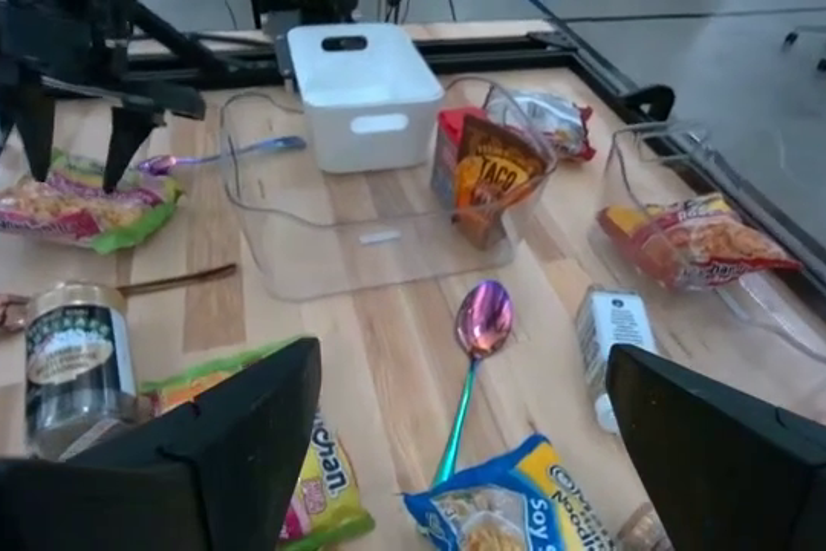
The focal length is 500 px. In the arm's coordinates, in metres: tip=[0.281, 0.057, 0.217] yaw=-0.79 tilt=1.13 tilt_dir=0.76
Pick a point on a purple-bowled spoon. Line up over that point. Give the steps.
Purple-bowled spoon: at (478, 337)
Where the gripper would land: below the image
Offset right in the image ≈ 0.044 m
Offset up in the image ≈ 0.171 m
Image right, in the arm's axes = (cos(yaw), sin(yaw)) = (cos(-0.79), sin(-0.79)) = (0.704, -0.710)
Image up, in the arm's axes = (-sin(yaw), cos(yaw)) = (0.710, 0.704)
Move = offset right × image right + offset up × image up = 0.044 × (0.704, -0.710) + 0.171 × (0.710, 0.704) = (0.152, 0.089) m
Goal = tip + move = (0.281, 0.057) + (0.152, 0.089) = (0.433, 0.146) m
Length of the move = √(0.152² + 0.089²) = 0.176 m
Lined up before moving (within 0.02 m)? 0.176 ≥ 0.02, so no
